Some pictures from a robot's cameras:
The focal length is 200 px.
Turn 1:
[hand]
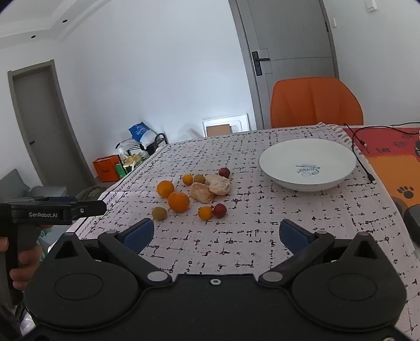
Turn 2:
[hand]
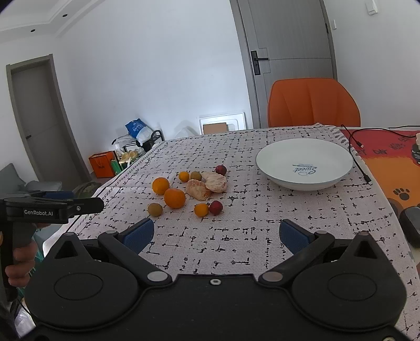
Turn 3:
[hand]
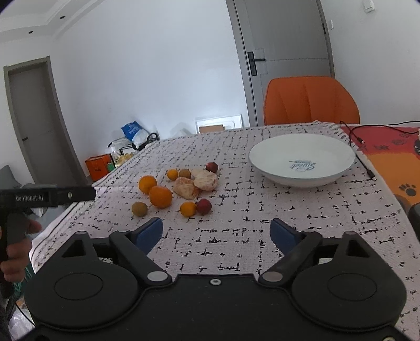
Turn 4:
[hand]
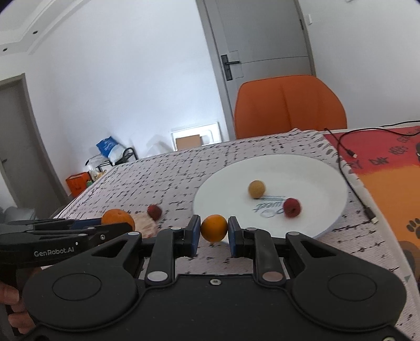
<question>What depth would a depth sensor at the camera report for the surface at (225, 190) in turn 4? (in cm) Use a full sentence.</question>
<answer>The distance from the camera to the surface at (225, 190) in turn 4 is 30.5 cm.</answer>
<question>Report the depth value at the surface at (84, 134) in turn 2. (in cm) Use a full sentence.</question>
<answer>In camera coordinates, the surface at (84, 134) in turn 2 has a depth of 236.8 cm.</answer>
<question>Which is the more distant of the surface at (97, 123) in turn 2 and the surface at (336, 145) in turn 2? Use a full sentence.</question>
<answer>Between the surface at (336, 145) in turn 2 and the surface at (97, 123) in turn 2, the one that lies farther from the camera is the surface at (97, 123) in turn 2.</answer>
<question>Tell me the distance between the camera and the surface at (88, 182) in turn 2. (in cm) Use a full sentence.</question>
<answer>The distance between the camera and the surface at (88, 182) in turn 2 comes out to 242.4 cm.</answer>
